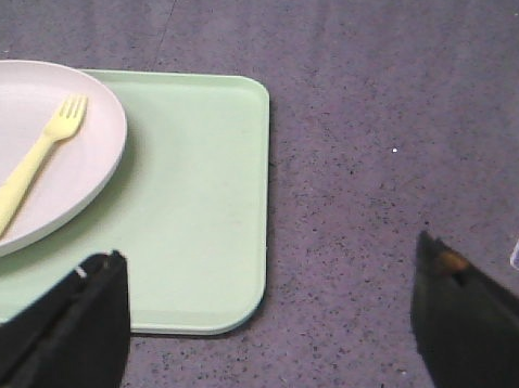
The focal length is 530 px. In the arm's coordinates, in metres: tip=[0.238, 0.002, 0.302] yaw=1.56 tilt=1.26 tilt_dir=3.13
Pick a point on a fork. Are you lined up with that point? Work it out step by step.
Fork: pixel (27, 169)
Spot straight below the gripper: below the picture
Error right in the picture ≈ -0.184 m
Error up in the picture ≈ 0.242 m
Picture right, in the arm's axes = (cos(yaw), sin(yaw)) = (cos(1.56), sin(1.56)) = (0.011, 1.000)
Picture up, in the arm's axes = (-sin(yaw), cos(yaw)) = (-1.000, 0.011)
Move = error right × picture right + error up × picture up = -0.184 × (0.011, 1.000) + 0.242 × (-1.000, 0.011) = (-0.244, -0.181) m
New position = tip + move = (0.238, 0.002) + (-0.244, -0.181) = (-0.006, -0.179) m
Length of the move = √((-0.244)² + (-0.181)²) = 0.304 m
Lined up (within 0.02 m)? 0.304 ≥ 0.02, so no
